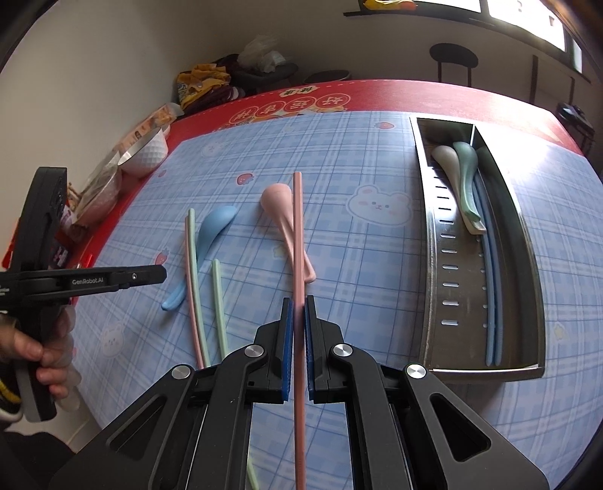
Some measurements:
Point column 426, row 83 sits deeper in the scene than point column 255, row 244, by five inches.
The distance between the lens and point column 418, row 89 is fourteen inches.
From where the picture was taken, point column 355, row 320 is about seven inches away.
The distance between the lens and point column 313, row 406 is five inches.
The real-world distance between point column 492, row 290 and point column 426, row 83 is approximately twenty inches.
